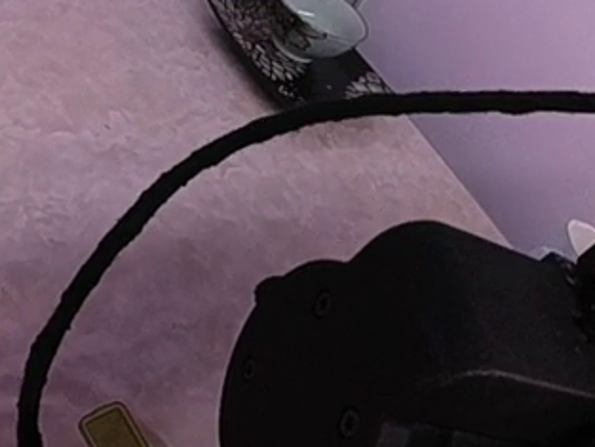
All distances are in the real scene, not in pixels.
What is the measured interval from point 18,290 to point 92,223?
0.08 meters

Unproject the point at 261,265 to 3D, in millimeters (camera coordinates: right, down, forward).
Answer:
(-26, 30, 490)

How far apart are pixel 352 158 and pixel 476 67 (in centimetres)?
26.7

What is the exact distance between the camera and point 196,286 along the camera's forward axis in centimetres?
44.3

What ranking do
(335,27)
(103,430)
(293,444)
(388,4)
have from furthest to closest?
1. (388,4)
2. (335,27)
3. (103,430)
4. (293,444)

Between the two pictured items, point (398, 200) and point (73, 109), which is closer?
point (73, 109)

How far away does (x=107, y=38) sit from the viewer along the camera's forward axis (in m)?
0.58

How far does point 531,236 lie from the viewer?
78.9 cm

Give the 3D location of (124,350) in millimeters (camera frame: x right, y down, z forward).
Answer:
(-102, 74, 380)

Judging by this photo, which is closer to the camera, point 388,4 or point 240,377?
point 240,377

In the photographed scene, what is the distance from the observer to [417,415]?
0.381ft

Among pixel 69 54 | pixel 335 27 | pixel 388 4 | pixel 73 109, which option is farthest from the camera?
pixel 388 4

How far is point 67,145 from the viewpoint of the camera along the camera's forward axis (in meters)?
0.47

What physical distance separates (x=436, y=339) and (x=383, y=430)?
1.9cm

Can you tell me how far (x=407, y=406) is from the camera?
0.11 m

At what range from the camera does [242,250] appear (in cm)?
48.9

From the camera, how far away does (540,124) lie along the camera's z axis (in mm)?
762

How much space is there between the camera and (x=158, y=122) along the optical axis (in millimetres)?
538

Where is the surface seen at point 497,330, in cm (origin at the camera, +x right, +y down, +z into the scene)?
(3.6, 2.0, 11.9)

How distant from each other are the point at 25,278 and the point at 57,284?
2.0cm

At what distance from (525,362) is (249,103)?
536 mm

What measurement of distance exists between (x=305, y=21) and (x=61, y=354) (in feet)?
1.40

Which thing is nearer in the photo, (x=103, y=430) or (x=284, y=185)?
(x=103, y=430)
